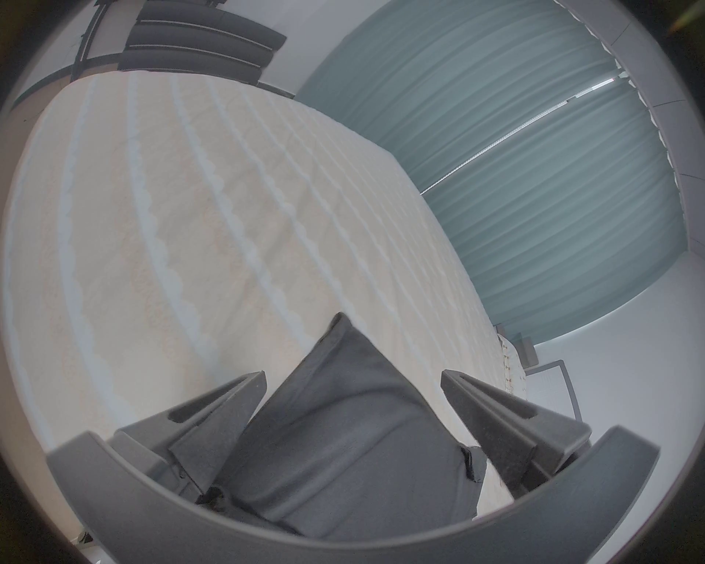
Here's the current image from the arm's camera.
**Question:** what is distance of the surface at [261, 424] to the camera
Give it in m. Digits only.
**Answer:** 0.108

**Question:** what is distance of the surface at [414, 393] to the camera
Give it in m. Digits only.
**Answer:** 0.230

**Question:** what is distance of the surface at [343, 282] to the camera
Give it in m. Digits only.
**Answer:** 0.245

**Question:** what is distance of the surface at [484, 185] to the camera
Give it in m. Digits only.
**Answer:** 1.134

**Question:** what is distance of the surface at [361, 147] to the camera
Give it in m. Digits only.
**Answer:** 0.612

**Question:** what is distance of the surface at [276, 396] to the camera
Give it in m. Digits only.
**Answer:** 0.129

